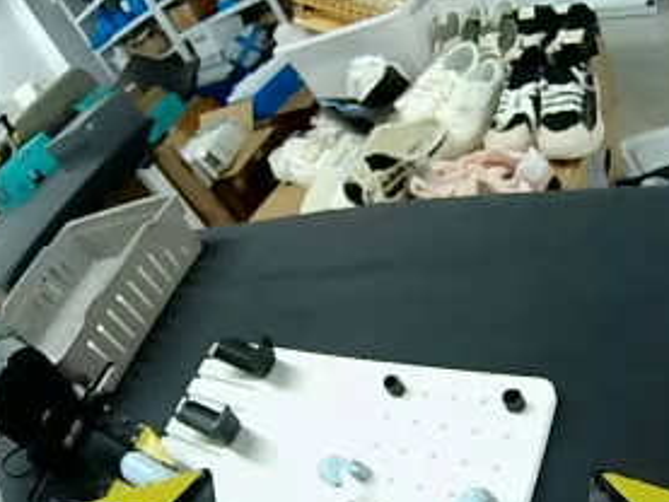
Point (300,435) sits 327 millimetres from the camera.
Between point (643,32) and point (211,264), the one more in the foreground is point (211,264).
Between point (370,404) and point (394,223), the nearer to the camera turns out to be point (370,404).
